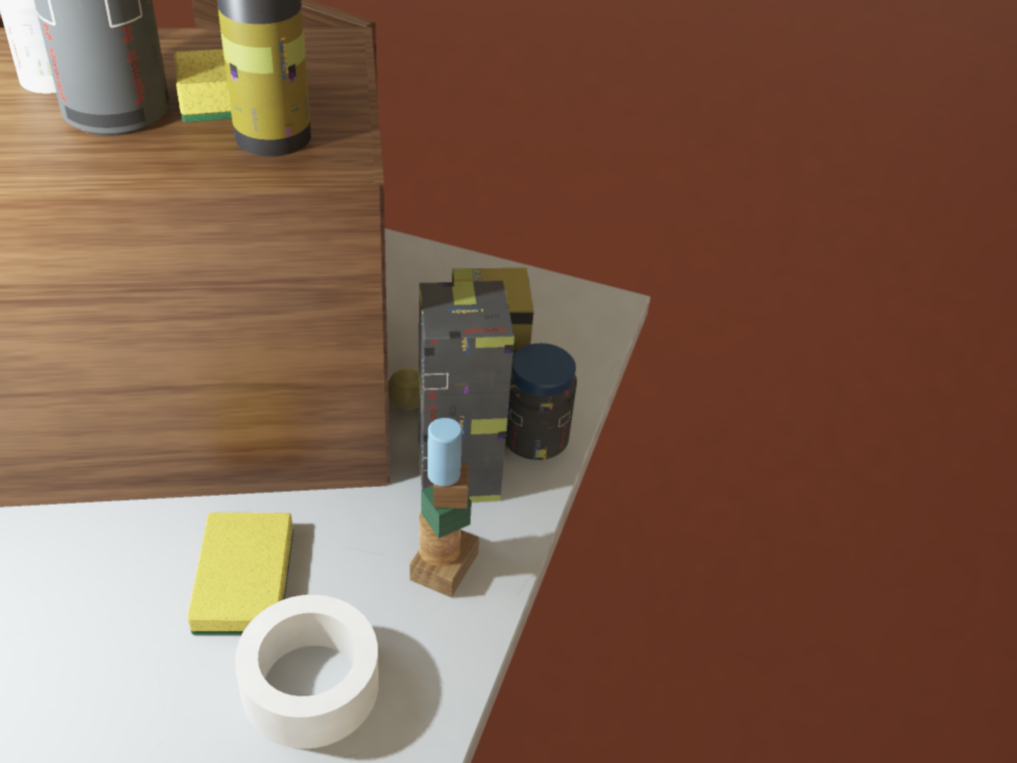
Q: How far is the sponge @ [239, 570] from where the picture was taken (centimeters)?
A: 94.9
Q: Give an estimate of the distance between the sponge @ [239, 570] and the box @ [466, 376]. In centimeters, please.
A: 25.6
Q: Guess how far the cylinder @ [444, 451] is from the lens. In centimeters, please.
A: 86.6
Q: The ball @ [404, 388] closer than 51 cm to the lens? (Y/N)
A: N
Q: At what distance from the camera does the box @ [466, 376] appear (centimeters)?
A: 93.5
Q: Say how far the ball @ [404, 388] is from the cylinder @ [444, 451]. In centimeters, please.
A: 25.0
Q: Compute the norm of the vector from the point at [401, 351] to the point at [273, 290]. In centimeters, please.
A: 32.9
